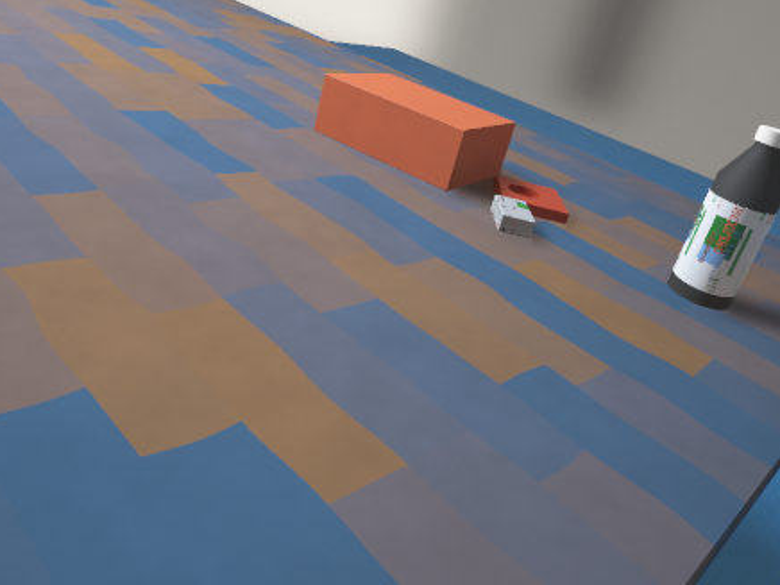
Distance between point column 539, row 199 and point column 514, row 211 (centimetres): 10
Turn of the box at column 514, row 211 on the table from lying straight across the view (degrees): 89
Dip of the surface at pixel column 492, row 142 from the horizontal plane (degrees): 90
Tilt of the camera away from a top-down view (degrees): 63
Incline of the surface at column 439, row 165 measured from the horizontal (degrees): 90
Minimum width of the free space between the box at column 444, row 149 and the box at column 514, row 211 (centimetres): 6
